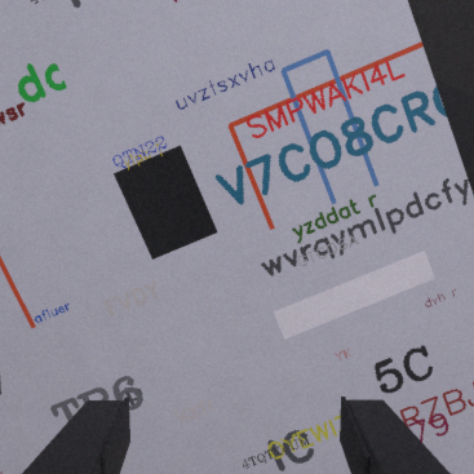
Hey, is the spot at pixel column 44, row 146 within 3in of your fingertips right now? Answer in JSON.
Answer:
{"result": false}
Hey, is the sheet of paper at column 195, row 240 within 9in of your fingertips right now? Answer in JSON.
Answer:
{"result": true}
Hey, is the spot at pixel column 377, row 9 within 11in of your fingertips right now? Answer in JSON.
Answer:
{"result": true}
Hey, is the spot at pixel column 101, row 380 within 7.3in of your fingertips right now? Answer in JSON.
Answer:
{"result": true}
